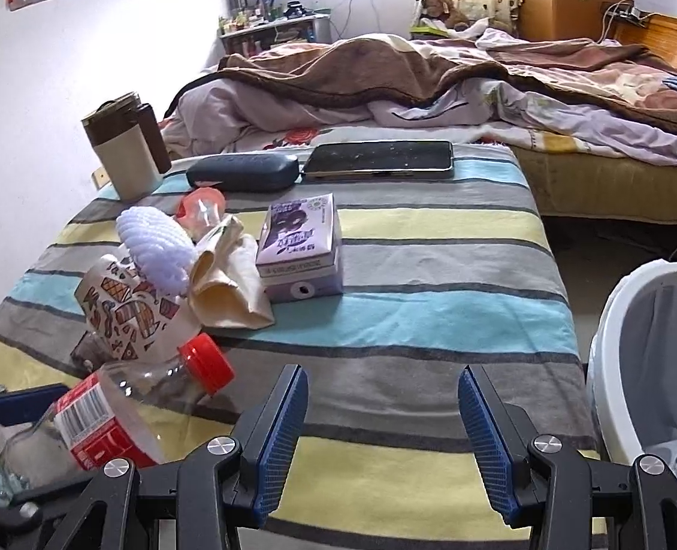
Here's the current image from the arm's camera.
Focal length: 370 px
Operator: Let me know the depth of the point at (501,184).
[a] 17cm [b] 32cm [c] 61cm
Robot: b
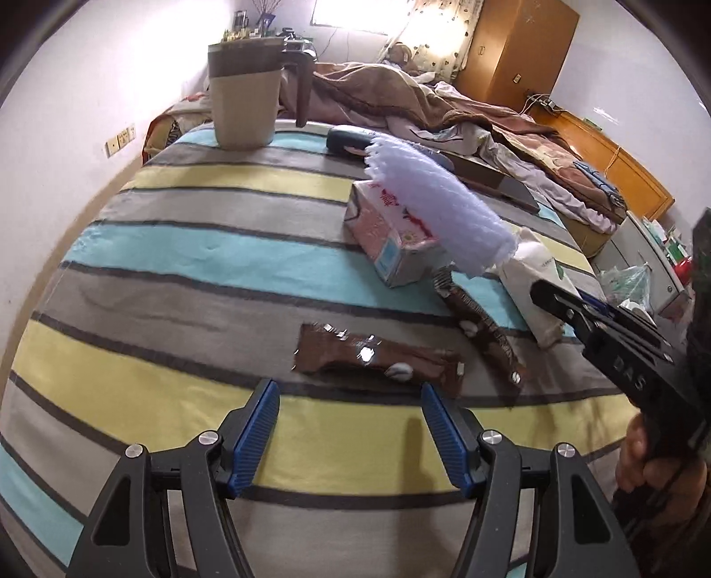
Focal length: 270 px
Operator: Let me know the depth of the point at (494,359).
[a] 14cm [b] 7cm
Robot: a
